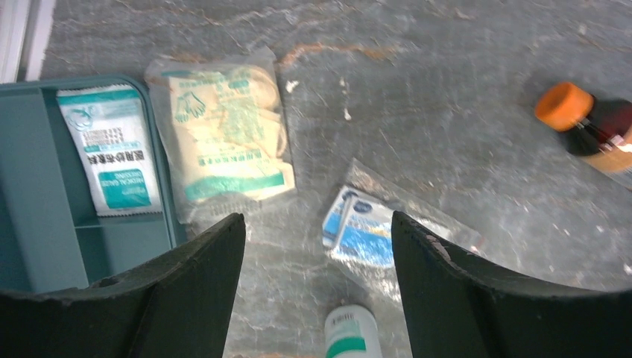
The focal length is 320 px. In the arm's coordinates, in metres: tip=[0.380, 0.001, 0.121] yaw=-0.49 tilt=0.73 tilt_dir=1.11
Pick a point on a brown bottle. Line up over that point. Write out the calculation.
Brown bottle: at (591, 121)
Spot straight below the gripper: (321, 181)
Gap right in the picture ≈ 0.176 m
Gap up in the picture ≈ 0.045 m
Picture right, in the arm's axes = (cos(yaw), sin(yaw)) = (cos(-0.49), sin(-0.49)) = (0.882, -0.471)
Picture up, in the arm's axes = (-sin(yaw), cos(yaw)) = (0.471, 0.882)
Move = gap right * picture right + gap up * picture up = 0.176 * (0.882, -0.471) + 0.045 * (0.471, 0.882) = (0.176, -0.043) m
Goal = tip + move = (0.380, 0.001) + (0.176, -0.043) = (0.556, -0.042) m
Length of the move = sqrt(0.176^2 + (-0.043)^2) = 0.181 m
Lined up before the move (within 0.02 m)? 0.181 >= 0.02, so no
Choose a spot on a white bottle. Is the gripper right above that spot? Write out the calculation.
White bottle: at (352, 337)
Spot straight below the gripper: (321, 181)
Gap right in the picture ≈ 0.022 m
Gap up in the picture ≈ -0.112 m
Picture right, in the arm's axes = (cos(yaw), sin(yaw)) = (cos(-0.49), sin(-0.49)) = (0.882, -0.471)
Picture up, in the arm's axes = (-sin(yaw), cos(yaw)) = (0.471, 0.882)
Move = gap right * picture right + gap up * picture up = 0.022 * (0.882, -0.471) + (-0.112) * (0.471, 0.882) = (-0.033, -0.109) m
Goal = tip + move = (0.380, 0.001) + (-0.033, -0.109) = (0.347, -0.108) m
Length of the move = sqrt((-0.033)^2 + (-0.109)^2) = 0.114 m
Lined up (within 0.02 m)? 0.114 >= 0.02, so no
